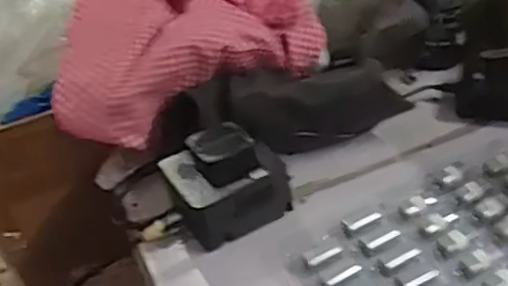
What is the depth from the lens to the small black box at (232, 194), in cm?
50.3
